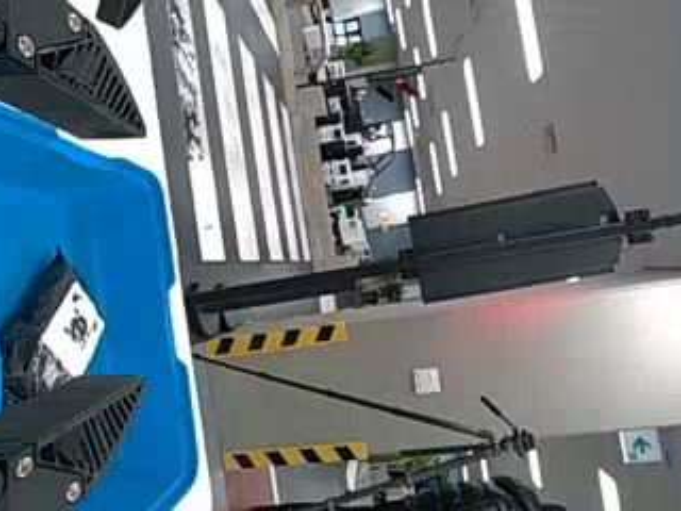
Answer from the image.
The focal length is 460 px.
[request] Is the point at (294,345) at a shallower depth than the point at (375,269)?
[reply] No.
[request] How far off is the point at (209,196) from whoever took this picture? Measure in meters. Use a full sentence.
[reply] The depth of the point at (209,196) is 2.94m.
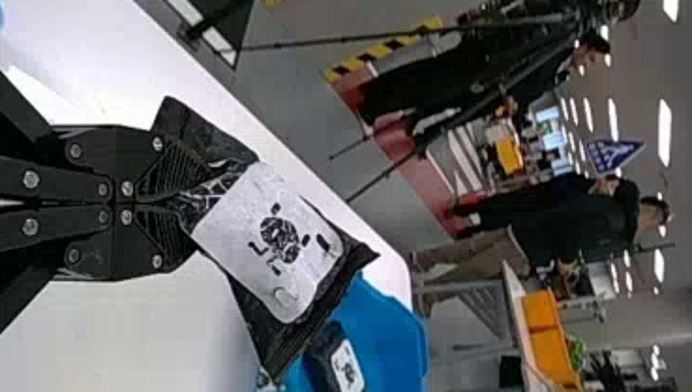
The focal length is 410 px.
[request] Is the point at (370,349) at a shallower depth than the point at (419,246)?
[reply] Yes.
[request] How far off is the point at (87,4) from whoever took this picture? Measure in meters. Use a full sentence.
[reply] The depth of the point at (87,4) is 0.37m.
